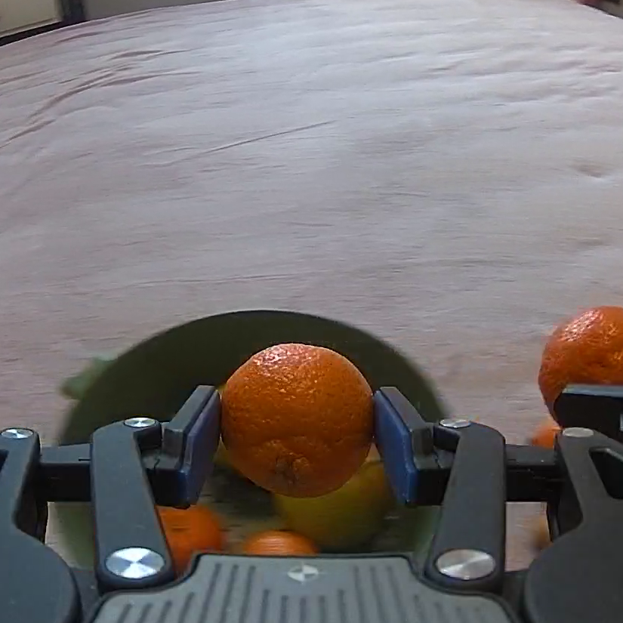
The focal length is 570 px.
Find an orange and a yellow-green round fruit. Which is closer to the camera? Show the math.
Orange: at (297, 424), depth ~ 14.4 cm
Yellow-green round fruit: at (343, 519), depth ~ 24.8 cm
Comparison: 14.4 < 24.8
Closer to the camera: orange
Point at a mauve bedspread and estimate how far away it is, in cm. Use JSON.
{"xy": [439, 168], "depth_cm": 59.2}
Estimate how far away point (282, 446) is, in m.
0.14
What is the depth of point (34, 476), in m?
0.09
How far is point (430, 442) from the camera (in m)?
0.11
